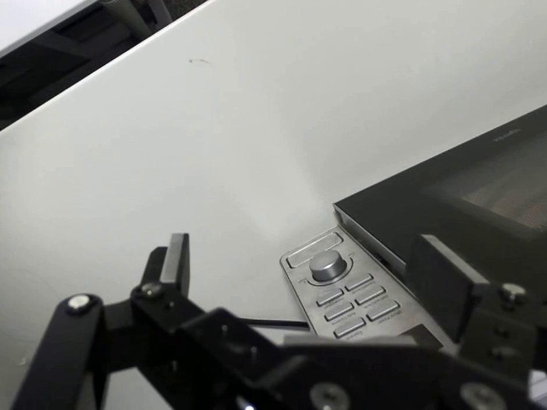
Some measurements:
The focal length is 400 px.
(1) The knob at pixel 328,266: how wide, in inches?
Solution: around 1.2 in
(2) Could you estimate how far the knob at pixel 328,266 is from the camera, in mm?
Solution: around 359 mm
